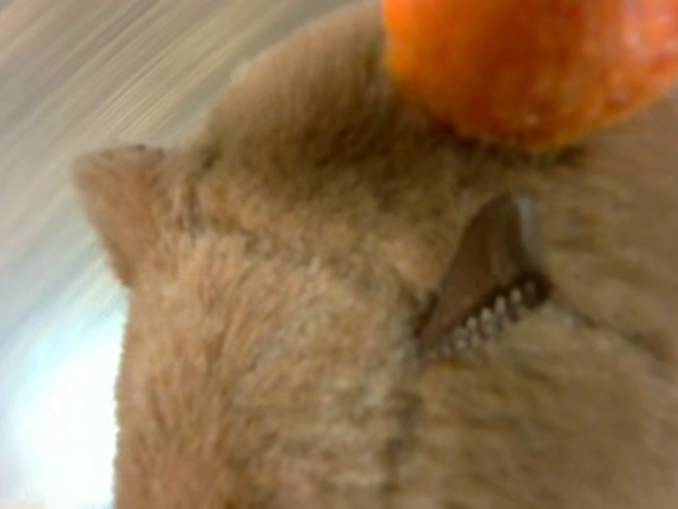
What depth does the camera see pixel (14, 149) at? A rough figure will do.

0.38 meters.

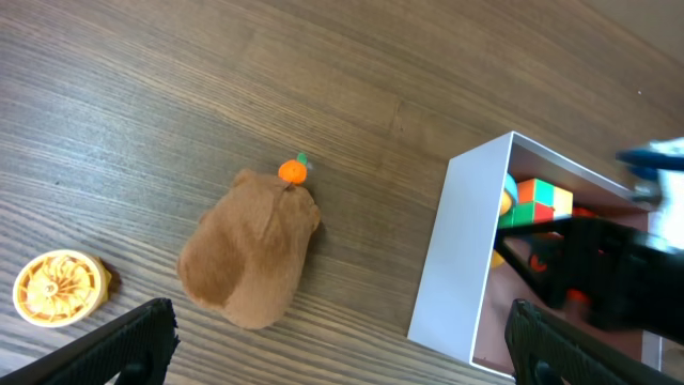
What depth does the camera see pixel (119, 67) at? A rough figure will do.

0.29 meters.

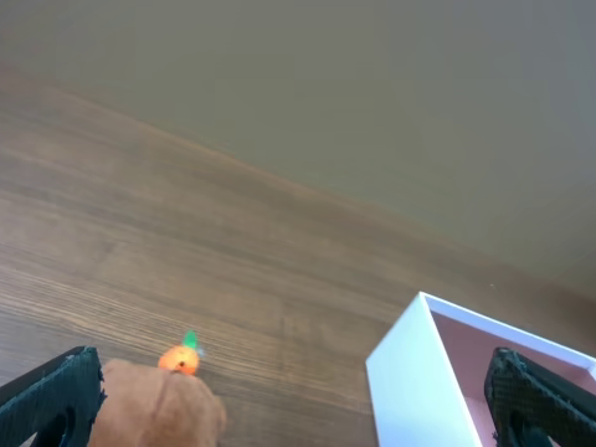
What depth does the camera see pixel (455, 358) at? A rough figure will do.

0.36 meters.

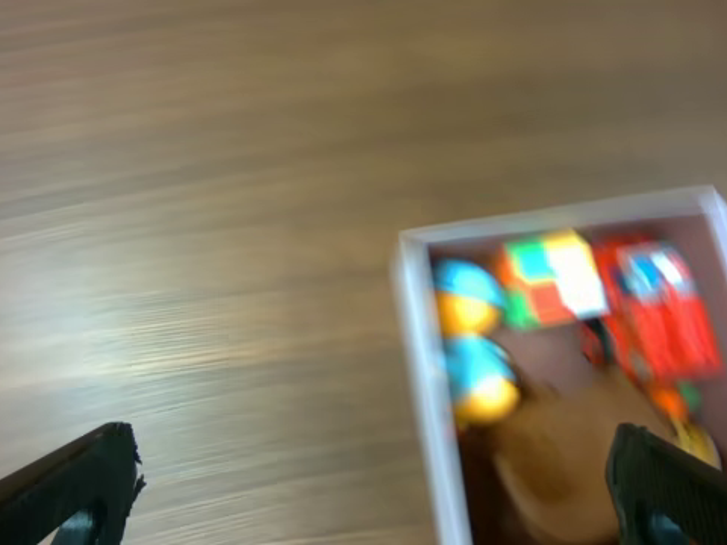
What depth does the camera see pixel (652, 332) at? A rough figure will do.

0.29 meters.

